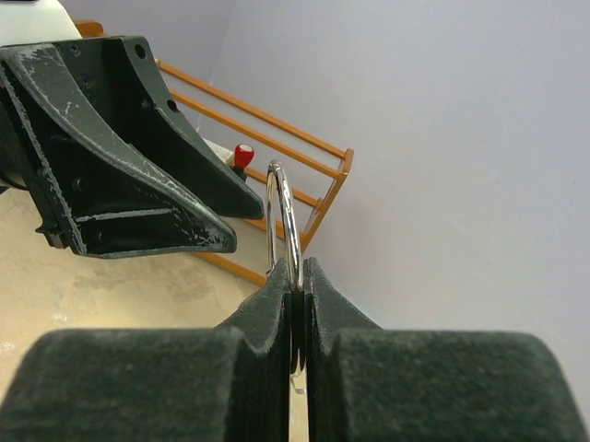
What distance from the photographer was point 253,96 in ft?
2.786

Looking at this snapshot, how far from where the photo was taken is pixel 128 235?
18.8 cm

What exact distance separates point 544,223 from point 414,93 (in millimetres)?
298

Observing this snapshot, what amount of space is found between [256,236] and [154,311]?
30.8 cm

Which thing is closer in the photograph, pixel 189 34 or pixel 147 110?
pixel 147 110

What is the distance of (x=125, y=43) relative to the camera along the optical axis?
0.184 meters

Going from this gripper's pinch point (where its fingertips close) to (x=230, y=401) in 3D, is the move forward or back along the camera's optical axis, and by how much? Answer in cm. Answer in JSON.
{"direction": "back", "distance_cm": 11.5}

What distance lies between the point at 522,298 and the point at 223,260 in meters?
0.531

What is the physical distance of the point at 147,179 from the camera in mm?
167

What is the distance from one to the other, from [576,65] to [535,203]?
0.640 ft

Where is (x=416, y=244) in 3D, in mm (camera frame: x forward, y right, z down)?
(687, 218, 35)

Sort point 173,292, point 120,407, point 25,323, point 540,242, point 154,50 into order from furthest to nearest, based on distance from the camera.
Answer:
point 154,50
point 173,292
point 540,242
point 25,323
point 120,407

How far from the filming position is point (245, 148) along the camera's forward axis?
2.102ft

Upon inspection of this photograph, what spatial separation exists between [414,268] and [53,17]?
65.0cm

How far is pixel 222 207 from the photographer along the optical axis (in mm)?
216

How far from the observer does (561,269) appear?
1.805ft

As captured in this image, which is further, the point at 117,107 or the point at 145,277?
the point at 145,277

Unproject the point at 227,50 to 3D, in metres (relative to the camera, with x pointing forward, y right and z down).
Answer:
(0.866, -0.178, -0.423)

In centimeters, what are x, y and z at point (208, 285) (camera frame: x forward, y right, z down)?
(67.0, -17.1, 11.1)

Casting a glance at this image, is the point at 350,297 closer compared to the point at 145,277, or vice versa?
the point at 145,277

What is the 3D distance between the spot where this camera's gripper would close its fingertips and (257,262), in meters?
0.631

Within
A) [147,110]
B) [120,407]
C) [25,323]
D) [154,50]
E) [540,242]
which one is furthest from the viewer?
[154,50]

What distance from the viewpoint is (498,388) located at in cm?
3.1

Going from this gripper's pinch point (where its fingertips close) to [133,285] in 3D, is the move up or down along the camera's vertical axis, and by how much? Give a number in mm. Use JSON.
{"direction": "down", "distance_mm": 85}

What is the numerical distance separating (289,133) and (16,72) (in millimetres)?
521

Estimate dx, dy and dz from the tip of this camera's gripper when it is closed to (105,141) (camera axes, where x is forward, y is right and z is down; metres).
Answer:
(0.012, -0.087, -0.054)

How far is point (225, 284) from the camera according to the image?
2.265ft
